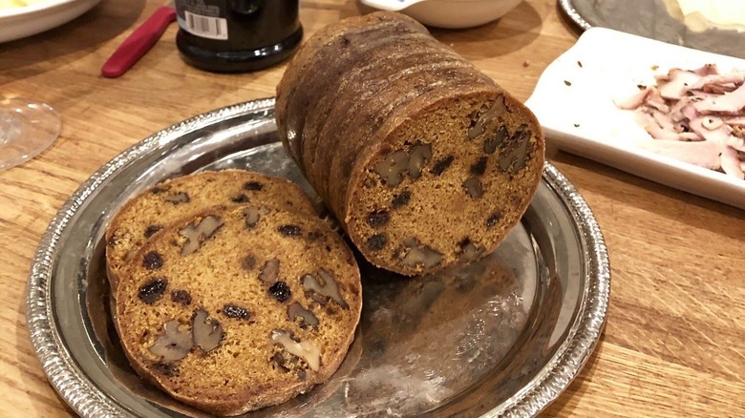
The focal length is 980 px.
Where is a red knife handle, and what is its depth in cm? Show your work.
Location: (138, 42)
Edges: (105, 76), (173, 8)
Span in the image = sqrt((173 - 105)^2 + (76 - 8)^2) = 96 px
Actual span ≈ 6.5 cm
Depth = focal length * actual span / span in the image = 980 * 6.5 / 96 = 66.4 cm
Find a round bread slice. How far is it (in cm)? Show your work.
Location: (240, 306)
Edges: (117, 329), (360, 283)
Span in the image = sqrt((360 - 117)^2 + (329 - 283)^2) = 247 px
Actual span ≈ 11.2 cm
Depth = focal length * actual span / span in the image = 980 * 11.2 / 247 = 44.4 cm
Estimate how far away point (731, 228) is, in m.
0.52
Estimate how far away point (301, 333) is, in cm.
43.5
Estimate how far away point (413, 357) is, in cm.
44.5
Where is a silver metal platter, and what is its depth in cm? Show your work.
Location: (399, 328)
Edges: (31, 266), (605, 319)
Span in the image = sqrt((605 - 31)^2 + (319 - 266)^2) = 576 px
Actual span ≈ 27.0 cm
Depth = focal length * actual span / span in the image = 980 * 27.0 / 576 = 45.9 cm
